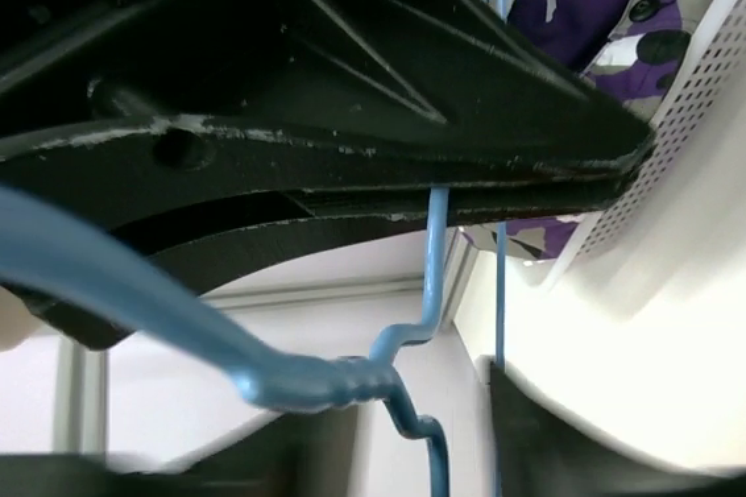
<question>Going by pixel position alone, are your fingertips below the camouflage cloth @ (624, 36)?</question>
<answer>Yes</answer>
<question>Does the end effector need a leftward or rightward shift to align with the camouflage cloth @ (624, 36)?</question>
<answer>Right</answer>
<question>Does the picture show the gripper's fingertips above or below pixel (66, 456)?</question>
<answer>Above</answer>
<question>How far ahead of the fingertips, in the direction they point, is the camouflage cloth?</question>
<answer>Roughly 0.262 metres</answer>
